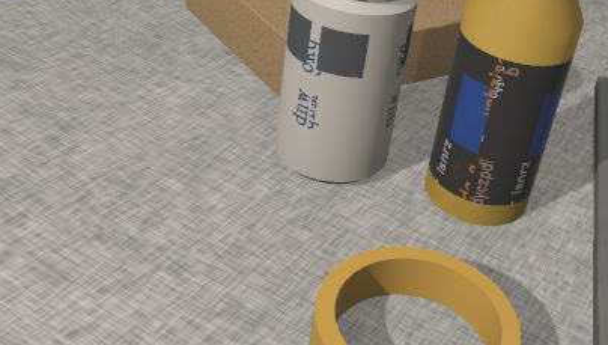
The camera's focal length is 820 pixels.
the depth at the jar at (345, 56)? -> 43 centimeters
Depth of the bottle at (507, 73) from the viewer? -> 41 centimeters
From where this photo was taken, how far away is point (369, 283)? -> 40 centimeters
distance point (348, 146) and the jar at (345, 56) -> 6 centimeters
what is distance of point (598, 119) to the camera -> 55 centimeters
Give me the range from the camera to point (351, 125). -> 45 centimeters
From this vantage point, how far off is point (240, 210)? -> 45 centimeters
What's the distance from my viewpoint to point (440, 149)? -> 46 centimeters
